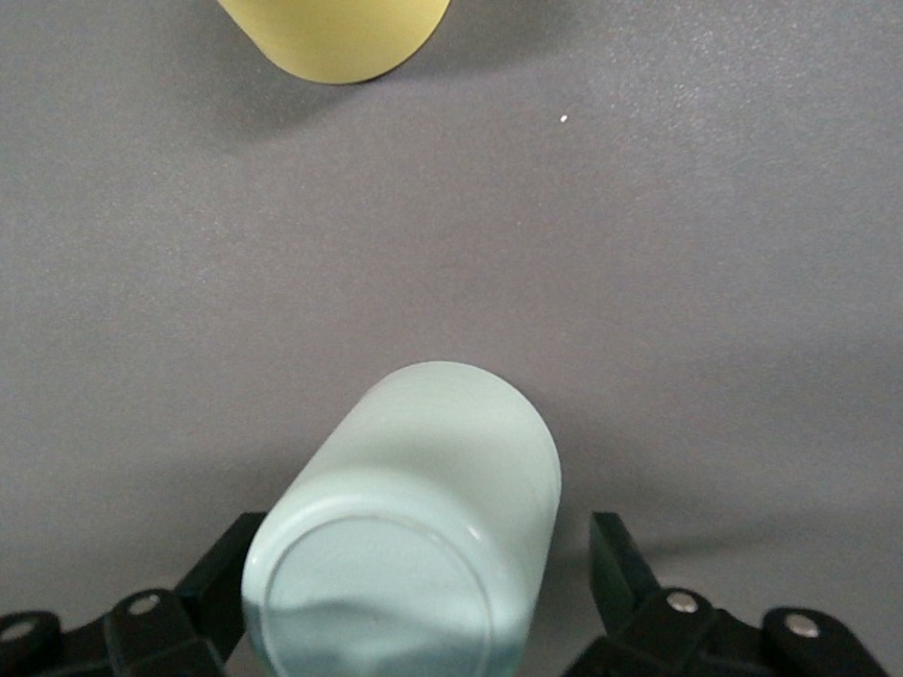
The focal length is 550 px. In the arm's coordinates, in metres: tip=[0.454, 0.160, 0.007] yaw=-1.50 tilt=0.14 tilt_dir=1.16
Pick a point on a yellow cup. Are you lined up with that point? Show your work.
Yellow cup: pixel (325, 41)
Where the gripper would land: (419, 539)
Offset right in the image ≈ -0.023 m
Offset up in the image ≈ 0.145 m
Image right, in the arm's axes = (cos(yaw), sin(yaw)) = (cos(-1.50), sin(-1.50)) = (0.071, -0.997)
Image up, in the arm's axes = (-sin(yaw), cos(yaw)) = (0.997, 0.071)
Move = offset right * image right + offset up * image up = -0.023 * (0.071, -0.997) + 0.145 * (0.997, 0.071) = (0.143, 0.033) m
Goal = tip + move = (0.454, 0.160) + (0.143, 0.033) = (0.597, 0.193) m
Length of the move = sqrt(0.143^2 + 0.033^2) = 0.147 m
Lined up (within 0.02 m)? 0.147 >= 0.02, so no
